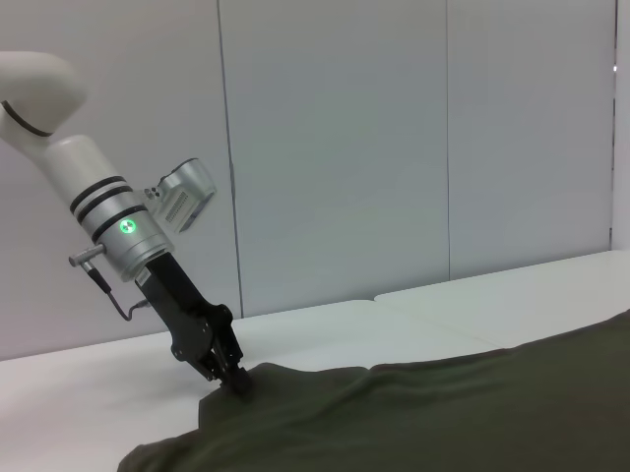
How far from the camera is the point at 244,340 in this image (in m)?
0.789

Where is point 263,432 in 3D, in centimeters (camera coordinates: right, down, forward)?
(-4.9, 16.5, 50.8)

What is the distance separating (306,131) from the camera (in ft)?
2.988

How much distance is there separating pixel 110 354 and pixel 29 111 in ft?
1.094

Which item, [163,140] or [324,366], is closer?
[324,366]

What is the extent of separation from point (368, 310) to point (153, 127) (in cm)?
40.5

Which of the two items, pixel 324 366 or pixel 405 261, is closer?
pixel 324 366

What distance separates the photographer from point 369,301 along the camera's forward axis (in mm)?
950

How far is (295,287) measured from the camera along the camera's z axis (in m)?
0.937

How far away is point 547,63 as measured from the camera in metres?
1.102

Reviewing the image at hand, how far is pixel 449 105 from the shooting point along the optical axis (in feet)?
3.348

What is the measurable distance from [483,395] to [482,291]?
1.394 feet

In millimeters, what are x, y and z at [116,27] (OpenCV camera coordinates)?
(-264, -273, 778)

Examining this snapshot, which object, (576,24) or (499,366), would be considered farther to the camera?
(576,24)

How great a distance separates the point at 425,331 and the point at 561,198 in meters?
0.548

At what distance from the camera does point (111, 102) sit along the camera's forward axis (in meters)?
0.789

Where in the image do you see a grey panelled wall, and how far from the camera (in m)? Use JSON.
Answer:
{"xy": [394, 147], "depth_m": 0.983}

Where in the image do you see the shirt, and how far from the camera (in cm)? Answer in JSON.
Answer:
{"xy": [443, 414], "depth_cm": 51.9}

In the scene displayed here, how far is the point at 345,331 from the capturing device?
0.795 metres
